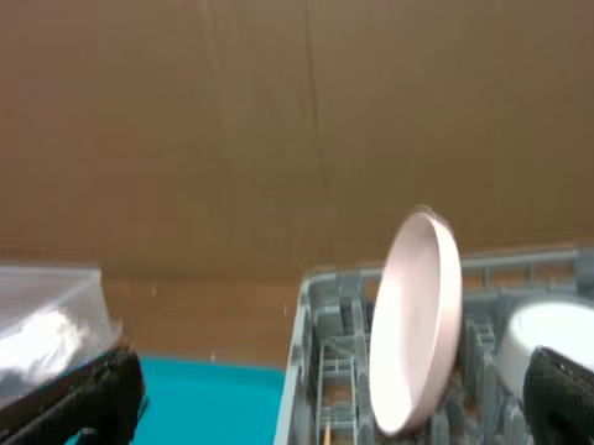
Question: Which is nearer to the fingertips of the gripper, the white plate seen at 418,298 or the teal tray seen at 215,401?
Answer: white plate

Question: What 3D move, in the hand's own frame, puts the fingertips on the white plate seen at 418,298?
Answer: right 0.080 m, down 0.150 m, forward 0.240 m

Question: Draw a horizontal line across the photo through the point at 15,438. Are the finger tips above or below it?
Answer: above

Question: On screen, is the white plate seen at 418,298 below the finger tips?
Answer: no

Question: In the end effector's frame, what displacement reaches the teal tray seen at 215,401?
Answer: left 0.130 m, down 0.294 m, forward 0.246 m

